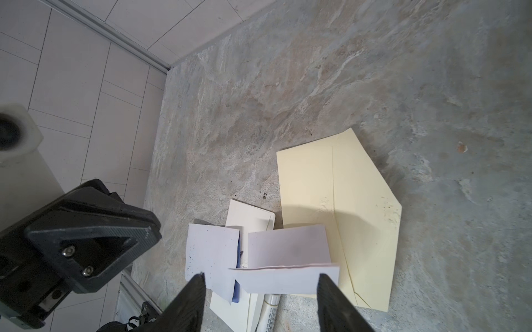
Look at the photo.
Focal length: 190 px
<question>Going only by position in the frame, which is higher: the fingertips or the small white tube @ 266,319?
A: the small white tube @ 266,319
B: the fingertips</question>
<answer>B</answer>
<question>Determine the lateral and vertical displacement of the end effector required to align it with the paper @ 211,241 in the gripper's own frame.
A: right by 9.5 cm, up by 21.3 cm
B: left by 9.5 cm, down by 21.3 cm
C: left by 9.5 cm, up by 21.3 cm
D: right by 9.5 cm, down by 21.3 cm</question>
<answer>B</answer>
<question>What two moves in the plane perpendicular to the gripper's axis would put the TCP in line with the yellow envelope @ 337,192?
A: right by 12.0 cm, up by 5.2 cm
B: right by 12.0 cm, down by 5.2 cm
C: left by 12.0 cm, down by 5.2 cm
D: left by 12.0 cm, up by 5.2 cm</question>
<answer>B</answer>
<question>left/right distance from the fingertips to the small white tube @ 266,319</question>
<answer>Right by 1.9 cm</answer>
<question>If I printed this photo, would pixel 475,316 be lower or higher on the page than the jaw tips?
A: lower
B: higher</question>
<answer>A</answer>
